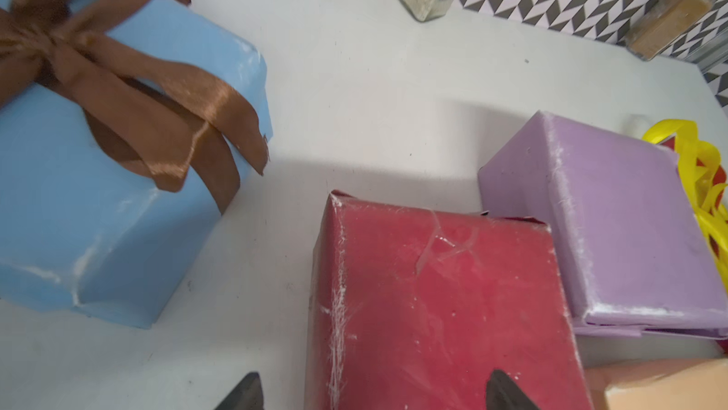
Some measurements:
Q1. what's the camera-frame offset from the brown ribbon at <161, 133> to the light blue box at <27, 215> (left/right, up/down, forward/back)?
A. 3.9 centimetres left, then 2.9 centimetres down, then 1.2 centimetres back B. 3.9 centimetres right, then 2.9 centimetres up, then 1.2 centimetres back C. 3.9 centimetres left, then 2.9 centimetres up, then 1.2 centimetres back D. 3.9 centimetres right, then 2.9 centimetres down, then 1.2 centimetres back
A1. A. 3.9 centimetres left, then 2.9 centimetres down, then 1.2 centimetres back

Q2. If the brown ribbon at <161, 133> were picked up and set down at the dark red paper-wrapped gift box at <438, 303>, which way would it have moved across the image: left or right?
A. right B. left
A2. A. right

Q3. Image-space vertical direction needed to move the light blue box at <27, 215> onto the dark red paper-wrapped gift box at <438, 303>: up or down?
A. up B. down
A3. B. down

